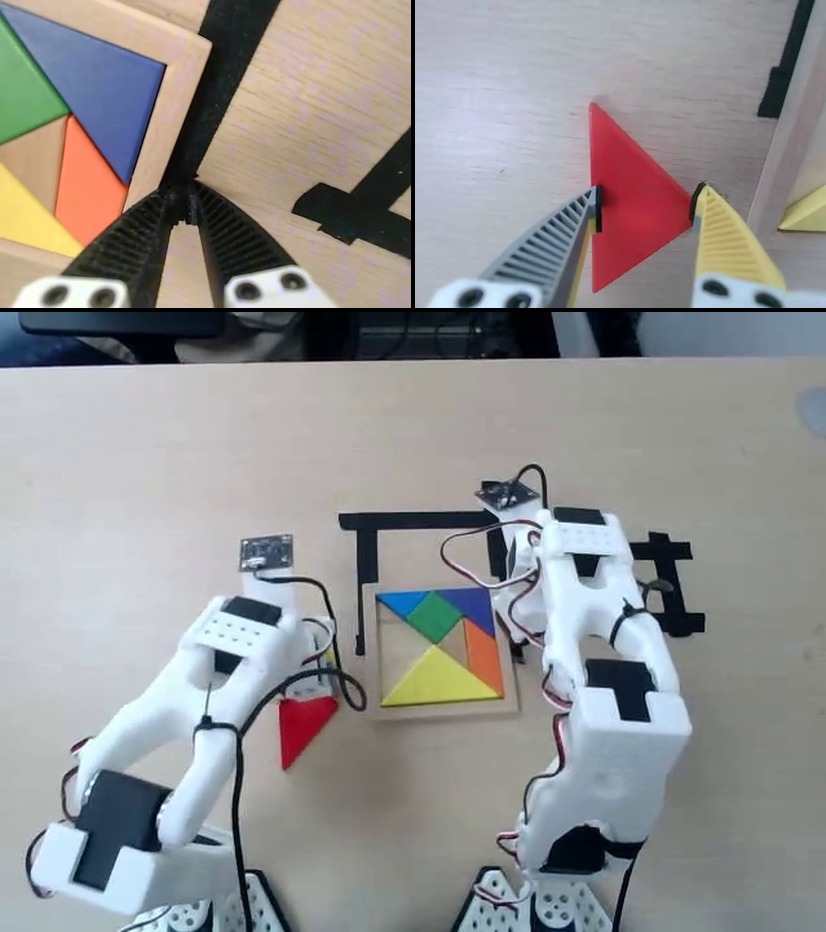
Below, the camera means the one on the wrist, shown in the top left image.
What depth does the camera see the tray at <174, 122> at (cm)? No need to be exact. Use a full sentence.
Measured from the camera, the tray at <174, 122> is 10 cm away.

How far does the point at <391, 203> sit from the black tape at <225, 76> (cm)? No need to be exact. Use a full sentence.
A straight line from the black tape at <225, 76> to the point at <391, 203> would be 9 cm long.

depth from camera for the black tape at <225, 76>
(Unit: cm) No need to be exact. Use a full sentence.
The black tape at <225, 76> is at a depth of 10 cm.

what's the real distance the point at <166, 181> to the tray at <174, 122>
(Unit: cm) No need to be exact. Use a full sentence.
Taking depth into account, the point at <166, 181> and the tray at <174, 122> are 3 cm apart.

